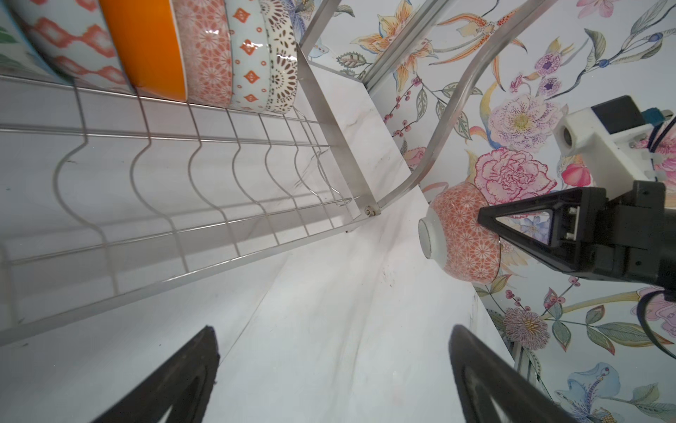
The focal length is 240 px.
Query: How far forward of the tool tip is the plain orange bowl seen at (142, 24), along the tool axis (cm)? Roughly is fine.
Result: 14 centimetres
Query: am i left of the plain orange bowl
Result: no
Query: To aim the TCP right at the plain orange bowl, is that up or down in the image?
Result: up
